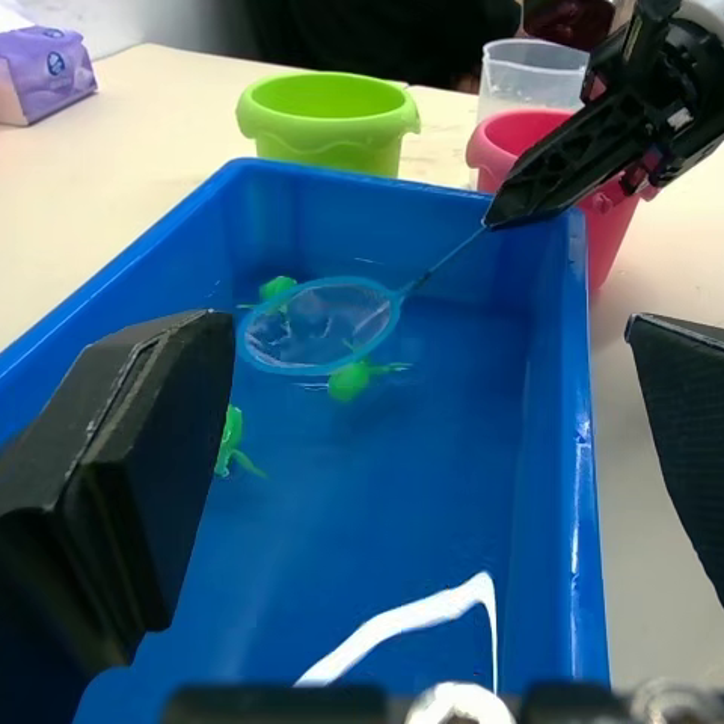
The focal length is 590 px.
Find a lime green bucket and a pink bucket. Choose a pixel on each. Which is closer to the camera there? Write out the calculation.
Lime green bucket: at (346, 121), depth ≈ 33.6 cm
Pink bucket: at (604, 214), depth ≈ 27.1 cm
Compare the depths: 27.1 < 33.6
Closer to the camera: pink bucket
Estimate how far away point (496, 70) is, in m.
0.406
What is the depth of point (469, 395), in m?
0.266
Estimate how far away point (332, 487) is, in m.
0.226
